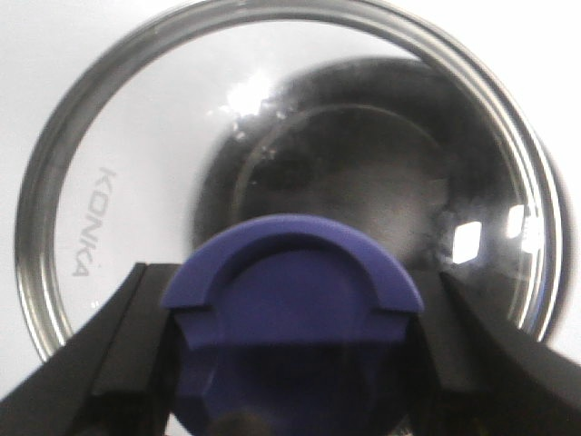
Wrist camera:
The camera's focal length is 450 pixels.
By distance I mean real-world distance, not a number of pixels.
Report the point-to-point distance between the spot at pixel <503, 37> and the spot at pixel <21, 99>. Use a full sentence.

The distance of the spot at pixel <503, 37> from the spot at pixel <21, 99> is about 0.302 meters.

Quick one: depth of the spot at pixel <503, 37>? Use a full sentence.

The spot at pixel <503, 37> has a depth from the camera of 0.278 meters.

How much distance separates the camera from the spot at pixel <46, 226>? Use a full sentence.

Seen from the camera, the spot at pixel <46, 226> lies at a depth of 0.175 meters.

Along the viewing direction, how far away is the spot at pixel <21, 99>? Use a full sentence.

The spot at pixel <21, 99> sits 0.284 meters from the camera.

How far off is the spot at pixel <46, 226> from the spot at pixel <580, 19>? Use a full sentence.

The 3D distance between the spot at pixel <580, 19> and the spot at pixel <46, 226> comes to 0.317 meters.

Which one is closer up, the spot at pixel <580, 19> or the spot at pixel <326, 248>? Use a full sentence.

Between the spot at pixel <580, 19> and the spot at pixel <326, 248>, the one more in the foreground is the spot at pixel <326, 248>.

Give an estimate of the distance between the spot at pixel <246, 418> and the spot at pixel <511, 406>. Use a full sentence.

Measured in 3D, the distance from the spot at pixel <246, 418> to the spot at pixel <511, 406> is 0.045 meters.

